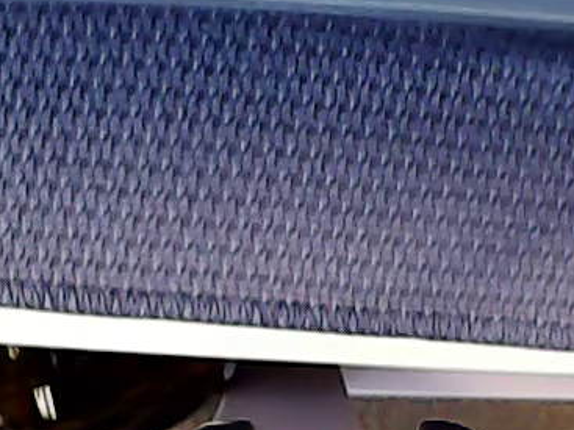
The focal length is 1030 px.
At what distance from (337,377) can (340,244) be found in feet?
0.570

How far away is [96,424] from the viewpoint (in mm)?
474

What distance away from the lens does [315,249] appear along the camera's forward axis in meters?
0.327

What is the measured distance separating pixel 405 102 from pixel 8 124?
4.96 inches

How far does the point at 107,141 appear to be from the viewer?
32.6cm

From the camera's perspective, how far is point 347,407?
449mm

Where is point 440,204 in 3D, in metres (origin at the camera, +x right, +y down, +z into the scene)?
(0.048, -0.003, 0.324)

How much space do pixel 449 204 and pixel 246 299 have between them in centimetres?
7.2

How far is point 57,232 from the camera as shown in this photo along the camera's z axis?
1.080ft

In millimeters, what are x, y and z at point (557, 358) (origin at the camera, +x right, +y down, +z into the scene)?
(90, 48, 337)

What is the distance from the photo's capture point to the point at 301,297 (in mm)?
329

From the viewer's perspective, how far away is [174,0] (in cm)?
32.2

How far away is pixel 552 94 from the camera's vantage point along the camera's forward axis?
319mm

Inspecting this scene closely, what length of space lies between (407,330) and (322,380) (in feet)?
0.523

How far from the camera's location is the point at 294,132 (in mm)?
323

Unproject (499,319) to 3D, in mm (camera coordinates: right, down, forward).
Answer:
(68, 34, 327)

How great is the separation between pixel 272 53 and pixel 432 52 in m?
0.050

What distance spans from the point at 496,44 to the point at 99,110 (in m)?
0.126
